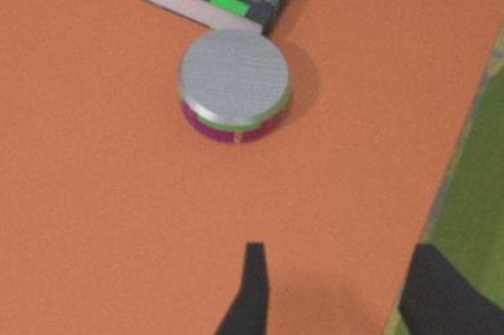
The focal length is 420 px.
Input: How far into the scene is the can, counting from the camera?
Output: The depth is 300 mm.
Input: How far into the scene is pixel (433, 13), counting from the camera?
Output: The depth is 381 mm.
Input: Would lining up on the can mean heading right? Answer yes or no.
Output: No
Input: In this picture, pixel (433, 13) is left of the gripper or right?
Output: For pixel (433, 13), it's right.
Input: Vertical misalignment, gripper frame, to pixel (433, 13): how much and which way?
Output: About 33 mm up.
